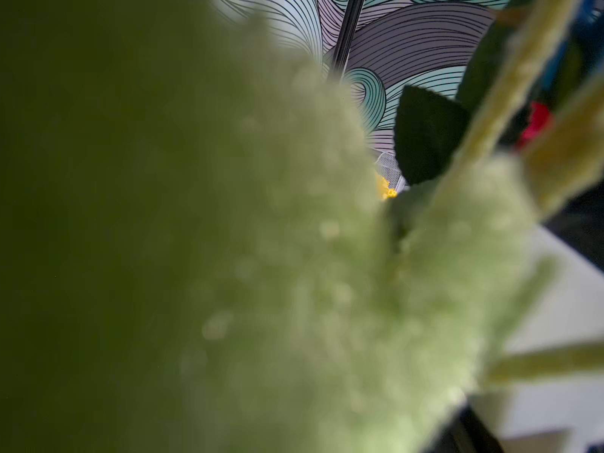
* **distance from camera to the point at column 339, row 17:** 693 mm
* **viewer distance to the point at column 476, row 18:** 606 mm
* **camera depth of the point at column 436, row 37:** 641 mm
